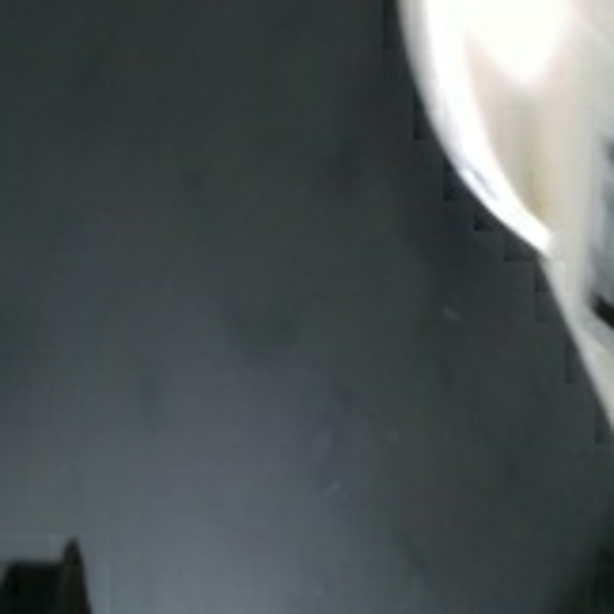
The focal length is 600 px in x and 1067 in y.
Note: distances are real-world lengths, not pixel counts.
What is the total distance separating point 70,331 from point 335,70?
92mm

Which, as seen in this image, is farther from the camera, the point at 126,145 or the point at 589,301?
the point at 126,145

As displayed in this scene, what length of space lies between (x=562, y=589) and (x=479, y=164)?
3.60 inches

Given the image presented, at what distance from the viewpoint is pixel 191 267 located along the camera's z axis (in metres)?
0.180

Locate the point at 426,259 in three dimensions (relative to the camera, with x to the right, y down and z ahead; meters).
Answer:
(0.036, -0.008, 0.181)

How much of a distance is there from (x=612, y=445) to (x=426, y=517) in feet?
0.192

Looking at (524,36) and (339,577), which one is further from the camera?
(339,577)

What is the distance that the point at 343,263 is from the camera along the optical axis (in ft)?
0.593

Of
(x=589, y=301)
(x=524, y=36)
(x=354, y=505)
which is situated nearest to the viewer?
(x=589, y=301)

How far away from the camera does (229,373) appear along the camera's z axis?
0.184m

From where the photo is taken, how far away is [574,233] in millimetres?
138

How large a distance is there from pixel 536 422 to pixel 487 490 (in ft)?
0.063

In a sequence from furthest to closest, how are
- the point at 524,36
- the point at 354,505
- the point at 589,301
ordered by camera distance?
the point at 354,505 → the point at 524,36 → the point at 589,301

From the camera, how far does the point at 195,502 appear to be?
0.189 m

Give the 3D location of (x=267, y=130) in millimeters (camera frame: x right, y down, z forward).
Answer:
(-12, -29, 176)

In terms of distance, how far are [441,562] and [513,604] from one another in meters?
0.025

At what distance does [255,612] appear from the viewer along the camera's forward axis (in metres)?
0.194

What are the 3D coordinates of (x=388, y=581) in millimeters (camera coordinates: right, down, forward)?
(26, 49, 193)

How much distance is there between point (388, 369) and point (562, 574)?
6.8cm

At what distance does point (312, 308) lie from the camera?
0.182 metres

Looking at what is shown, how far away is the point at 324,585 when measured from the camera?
0.193 meters

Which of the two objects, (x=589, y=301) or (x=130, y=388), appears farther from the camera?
(x=130, y=388)

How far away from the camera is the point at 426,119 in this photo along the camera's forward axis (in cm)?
17.6
